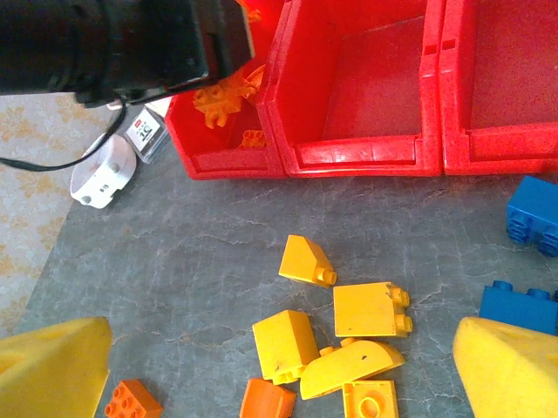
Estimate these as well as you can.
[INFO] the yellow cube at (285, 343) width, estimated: 41 mm.
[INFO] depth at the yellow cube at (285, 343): 233 mm.
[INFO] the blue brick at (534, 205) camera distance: 172 mm.
